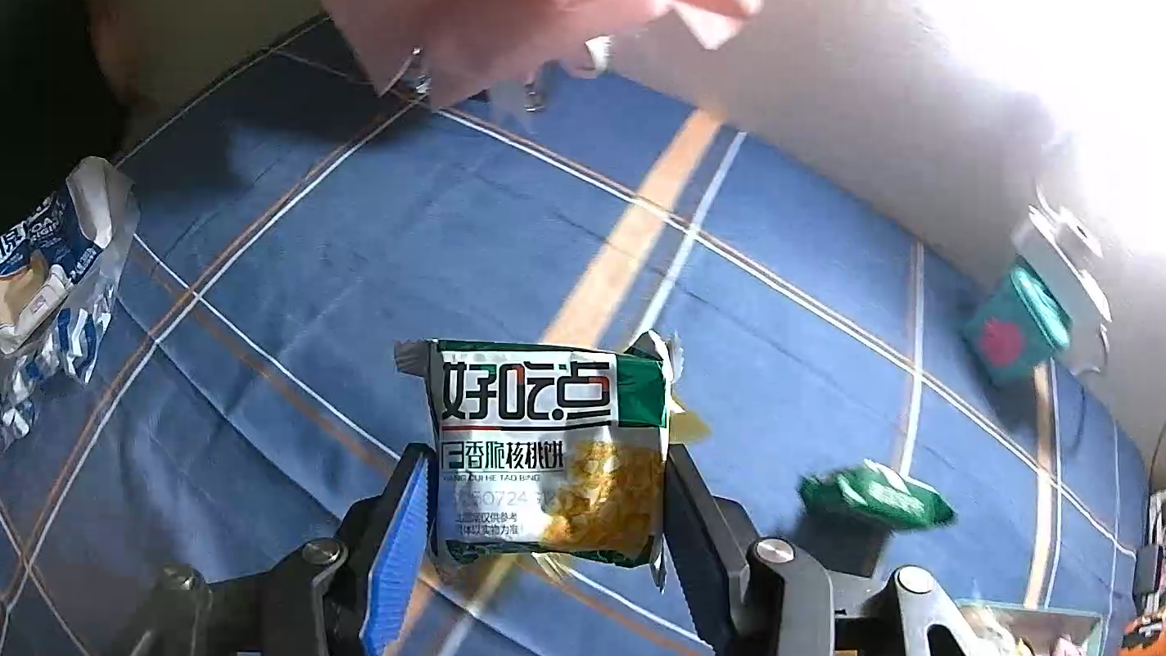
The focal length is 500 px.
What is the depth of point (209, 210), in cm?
29.1
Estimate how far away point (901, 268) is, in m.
0.346
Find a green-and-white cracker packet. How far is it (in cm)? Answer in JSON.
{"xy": [550, 438], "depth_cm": 11.4}
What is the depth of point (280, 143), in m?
0.328
